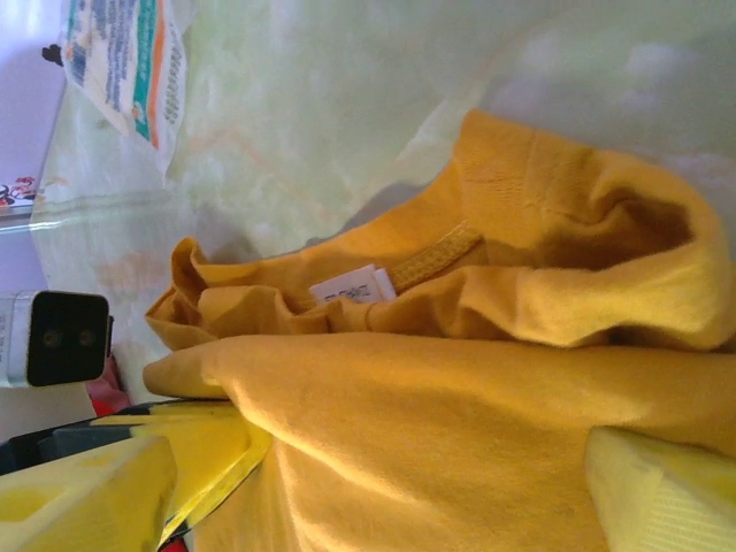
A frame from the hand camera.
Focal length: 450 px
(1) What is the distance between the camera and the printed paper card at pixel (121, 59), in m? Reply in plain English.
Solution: Along the camera's viewing axis, the printed paper card at pixel (121, 59) is 0.235 meters out.
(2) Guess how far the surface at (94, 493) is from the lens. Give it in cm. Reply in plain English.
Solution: From the lens, the surface at (94, 493) is about 7.0 centimeters away.
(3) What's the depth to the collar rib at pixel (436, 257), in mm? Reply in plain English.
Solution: From the lens, the collar rib at pixel (436, 257) is about 120 millimeters away.
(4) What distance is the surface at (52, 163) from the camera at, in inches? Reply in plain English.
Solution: The camera sees the surface at (52, 163) at a depth of 17.0 inches.
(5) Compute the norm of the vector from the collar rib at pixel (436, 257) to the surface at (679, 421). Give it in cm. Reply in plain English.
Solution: The straight-line distance between the collar rib at pixel (436, 257) and the surface at (679, 421) is 6.4 centimeters.
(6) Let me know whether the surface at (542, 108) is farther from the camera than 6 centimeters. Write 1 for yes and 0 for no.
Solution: 1
